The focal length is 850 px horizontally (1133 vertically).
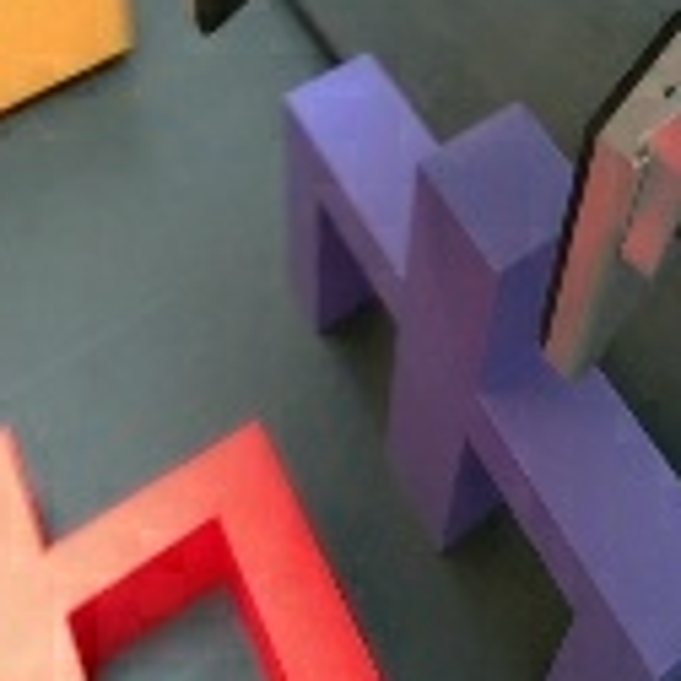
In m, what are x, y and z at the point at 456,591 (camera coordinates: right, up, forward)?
(0.035, -0.057, 0.254)

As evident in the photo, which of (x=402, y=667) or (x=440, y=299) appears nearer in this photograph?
(x=440, y=299)

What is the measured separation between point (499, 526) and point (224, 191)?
0.141 meters

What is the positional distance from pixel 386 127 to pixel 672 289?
3.82 inches

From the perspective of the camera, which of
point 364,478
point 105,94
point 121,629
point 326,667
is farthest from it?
point 105,94

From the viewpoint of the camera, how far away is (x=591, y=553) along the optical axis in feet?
0.614

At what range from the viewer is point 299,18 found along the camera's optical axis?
0.372 m

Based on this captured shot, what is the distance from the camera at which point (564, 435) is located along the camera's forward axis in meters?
0.200

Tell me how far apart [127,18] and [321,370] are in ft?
0.486

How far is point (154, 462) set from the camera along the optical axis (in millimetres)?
270

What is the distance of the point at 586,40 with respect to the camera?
28.1 centimetres

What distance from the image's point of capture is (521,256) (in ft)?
0.595

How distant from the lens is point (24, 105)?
34.1 cm

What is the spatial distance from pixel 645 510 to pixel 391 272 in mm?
78

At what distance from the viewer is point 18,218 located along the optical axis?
1.028ft

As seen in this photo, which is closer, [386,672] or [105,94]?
[386,672]

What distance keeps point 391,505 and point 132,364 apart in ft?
0.310

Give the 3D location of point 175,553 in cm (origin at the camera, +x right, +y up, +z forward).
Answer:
(-4.4, -4.3, 22.9)

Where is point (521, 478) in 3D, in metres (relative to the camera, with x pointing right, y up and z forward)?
(0.043, -0.024, 0.199)

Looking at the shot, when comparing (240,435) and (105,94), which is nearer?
(240,435)

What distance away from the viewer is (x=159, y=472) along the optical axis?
268 mm

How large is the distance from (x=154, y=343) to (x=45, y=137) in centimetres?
9.1

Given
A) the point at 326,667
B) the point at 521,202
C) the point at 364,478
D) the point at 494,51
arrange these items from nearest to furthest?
1. the point at 521,202
2. the point at 326,667
3. the point at 364,478
4. the point at 494,51
